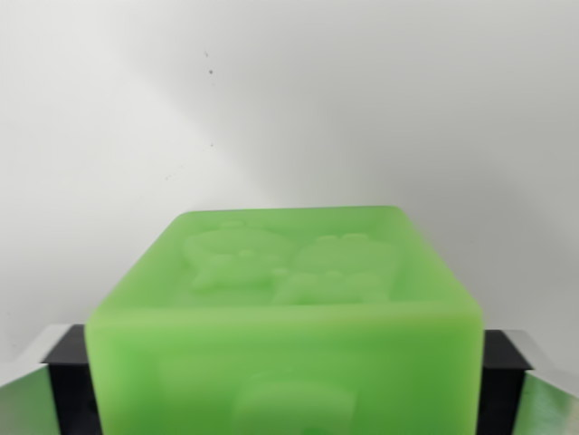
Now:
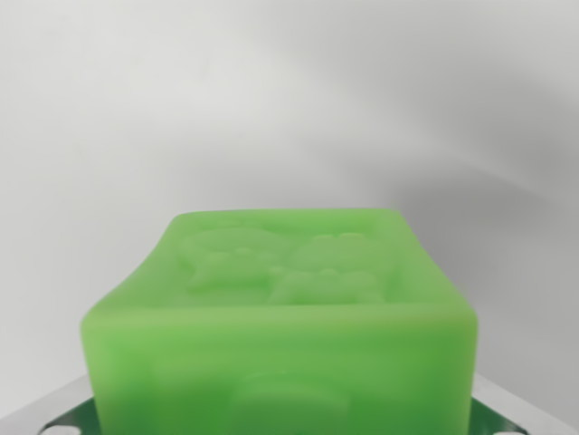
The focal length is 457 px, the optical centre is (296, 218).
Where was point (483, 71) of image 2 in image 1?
out of view
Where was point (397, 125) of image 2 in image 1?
out of view
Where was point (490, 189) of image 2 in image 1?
out of view
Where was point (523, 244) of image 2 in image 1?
out of view
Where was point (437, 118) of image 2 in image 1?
out of view
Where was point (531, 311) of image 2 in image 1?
out of view
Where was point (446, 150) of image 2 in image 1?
out of view
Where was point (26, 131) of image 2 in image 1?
out of view
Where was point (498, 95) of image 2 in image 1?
out of view
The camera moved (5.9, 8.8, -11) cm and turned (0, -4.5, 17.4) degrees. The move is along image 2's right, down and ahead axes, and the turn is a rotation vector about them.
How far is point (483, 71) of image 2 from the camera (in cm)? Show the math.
Same point in image 1: out of view, so can't triangulate
Depth by eye ≈ 22.5 cm
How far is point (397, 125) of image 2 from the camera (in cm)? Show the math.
Same point in image 1: out of view, so can't triangulate
Depth by eye ≈ 23.2 cm
